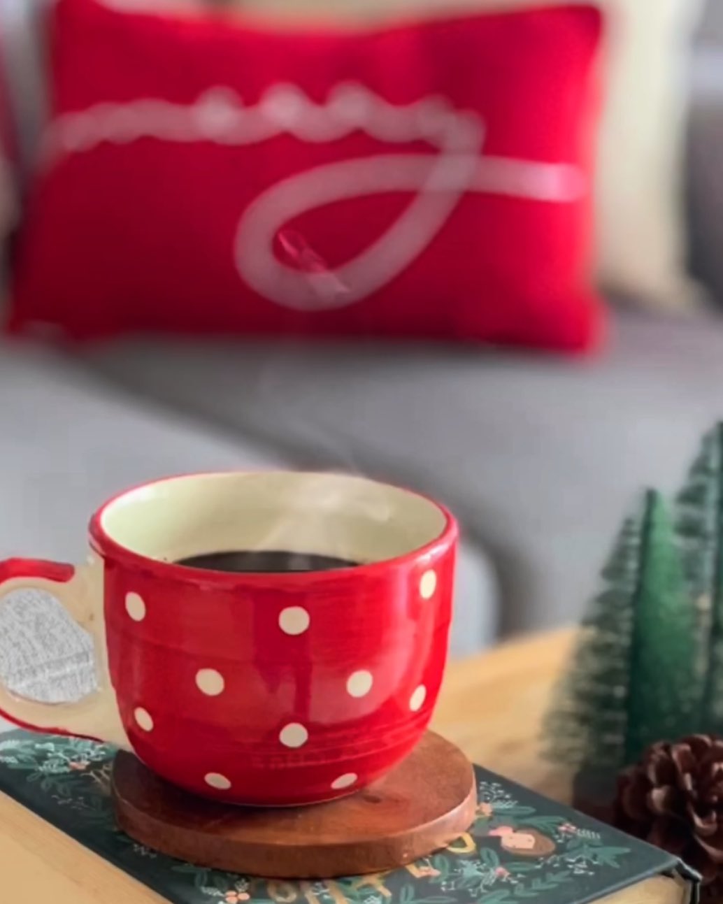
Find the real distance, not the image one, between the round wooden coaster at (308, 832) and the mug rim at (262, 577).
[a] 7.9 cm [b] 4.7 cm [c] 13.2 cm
[a]
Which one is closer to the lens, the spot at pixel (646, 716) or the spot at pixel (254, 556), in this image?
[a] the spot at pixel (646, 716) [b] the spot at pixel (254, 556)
[b]
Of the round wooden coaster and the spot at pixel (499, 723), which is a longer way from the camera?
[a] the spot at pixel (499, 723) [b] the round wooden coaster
[a]
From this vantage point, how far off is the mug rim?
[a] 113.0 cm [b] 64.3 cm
[b]
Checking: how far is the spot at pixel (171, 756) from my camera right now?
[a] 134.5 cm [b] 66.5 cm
[b]
